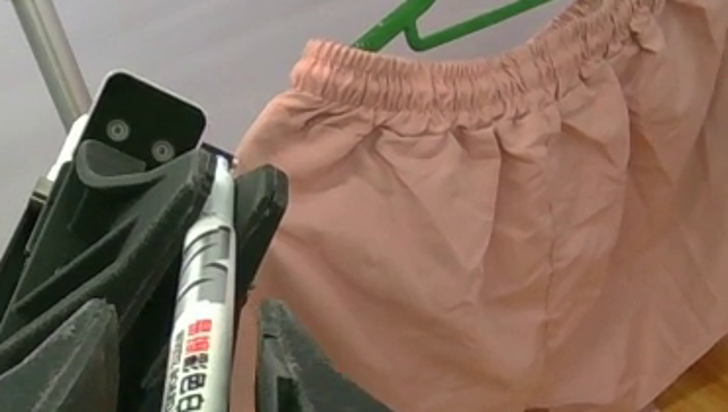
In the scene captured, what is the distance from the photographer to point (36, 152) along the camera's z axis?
62.6 centimetres

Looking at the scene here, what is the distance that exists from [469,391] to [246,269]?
399 millimetres

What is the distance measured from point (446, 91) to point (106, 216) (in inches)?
11.16

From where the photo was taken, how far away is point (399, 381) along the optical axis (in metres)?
0.51

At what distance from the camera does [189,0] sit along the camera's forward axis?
2.037 ft

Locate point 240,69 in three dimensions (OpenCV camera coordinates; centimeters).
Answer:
(-9.8, -10.7, 65.4)

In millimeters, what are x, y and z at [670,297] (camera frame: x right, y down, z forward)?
(229, 70, 690)

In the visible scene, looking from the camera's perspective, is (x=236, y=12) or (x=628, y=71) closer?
(x=628, y=71)

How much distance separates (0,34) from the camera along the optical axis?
1.930 ft

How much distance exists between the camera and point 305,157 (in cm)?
43.9

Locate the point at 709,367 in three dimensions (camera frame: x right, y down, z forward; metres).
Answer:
(0.293, 0.140, 0.785)

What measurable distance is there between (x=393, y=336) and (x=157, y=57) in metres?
0.29

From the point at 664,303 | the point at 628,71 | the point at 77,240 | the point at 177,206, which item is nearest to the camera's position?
the point at 177,206

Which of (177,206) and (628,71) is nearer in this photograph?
(177,206)

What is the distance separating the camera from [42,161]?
63.0 centimetres

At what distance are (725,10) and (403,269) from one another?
297 mm

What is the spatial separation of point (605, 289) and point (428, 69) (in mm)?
253

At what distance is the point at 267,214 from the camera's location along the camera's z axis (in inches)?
6.50

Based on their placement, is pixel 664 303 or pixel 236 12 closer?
pixel 236 12

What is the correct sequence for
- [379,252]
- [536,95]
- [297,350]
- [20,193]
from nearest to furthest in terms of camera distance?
1. [297,350]
2. [379,252]
3. [536,95]
4. [20,193]

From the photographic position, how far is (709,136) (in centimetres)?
63.2

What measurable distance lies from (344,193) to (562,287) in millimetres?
197

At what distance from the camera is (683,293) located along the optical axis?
692 millimetres
